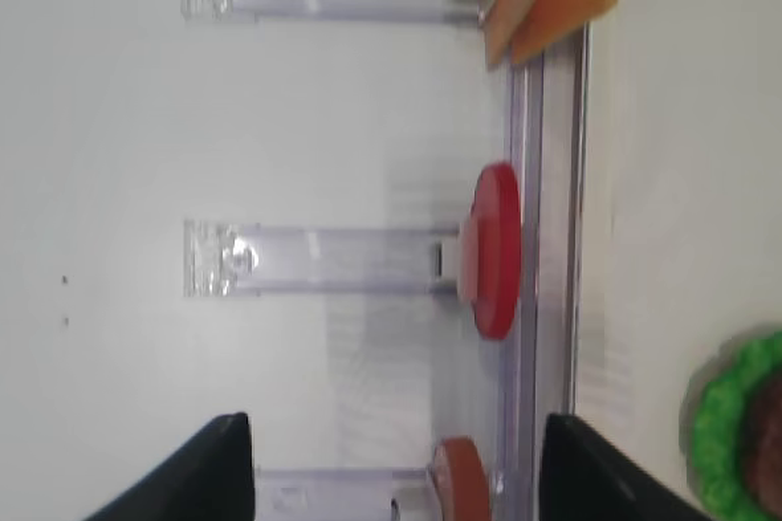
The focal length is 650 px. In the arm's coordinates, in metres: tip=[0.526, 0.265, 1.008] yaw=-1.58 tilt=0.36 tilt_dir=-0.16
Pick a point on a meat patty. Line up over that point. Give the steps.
Meat patty: at (780, 431)
Where the gripper would land: (367, 332)
Offset right in the image ≈ 0.203 m
Offset up in the image ≈ -0.047 m
Image right, in the arm's axes = (cos(yaw), sin(yaw)) = (cos(-1.58), sin(-1.58)) = (-0.009, -1.000)
Image up, in the arm's axes = (-sin(yaw), cos(yaw)) = (1.000, -0.009)
Move = offset right × image right + offset up × image up = 0.203 × (-0.009, -1.000) + (-0.047) × (1.000, -0.009) = (-0.049, -0.203) m
New position = tip + move = (0.526, 0.265) + (-0.049, -0.203) = (0.477, 0.062) m
Length of the move = √((-0.049)² + (-0.203)²) = 0.209 m
Lined up already (within 0.02 m)? 0.209 ≥ 0.02, so no
